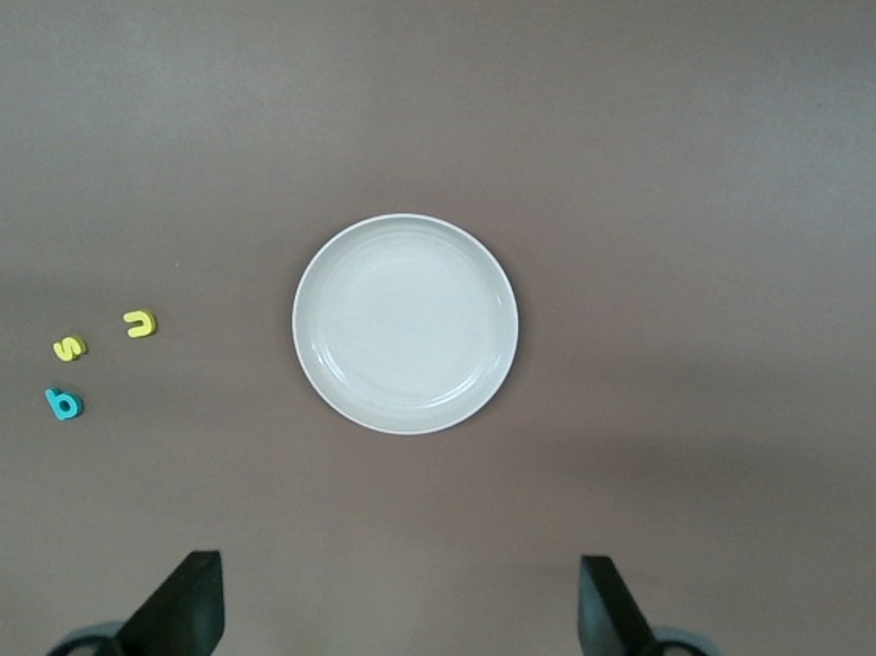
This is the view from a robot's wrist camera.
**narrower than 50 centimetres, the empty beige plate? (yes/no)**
Yes.

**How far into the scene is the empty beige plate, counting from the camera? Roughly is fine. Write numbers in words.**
Fifty-five centimetres.

